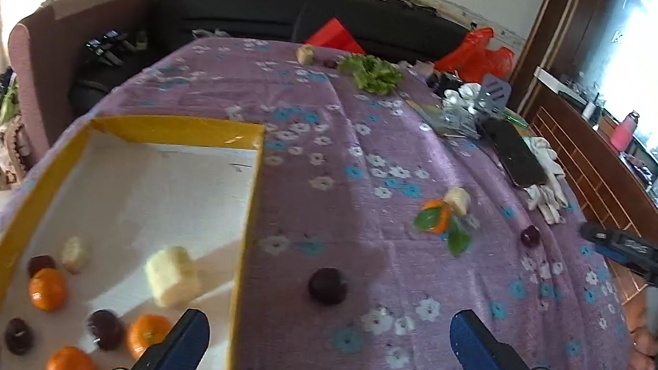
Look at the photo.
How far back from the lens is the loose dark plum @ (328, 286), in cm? That's 21.8 centimetres.
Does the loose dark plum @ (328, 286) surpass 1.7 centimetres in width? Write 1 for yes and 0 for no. 1
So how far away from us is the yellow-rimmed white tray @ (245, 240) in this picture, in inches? 8.2 inches from the camera.
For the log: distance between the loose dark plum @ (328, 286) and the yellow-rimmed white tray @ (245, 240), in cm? 6.9 centimetres or so.
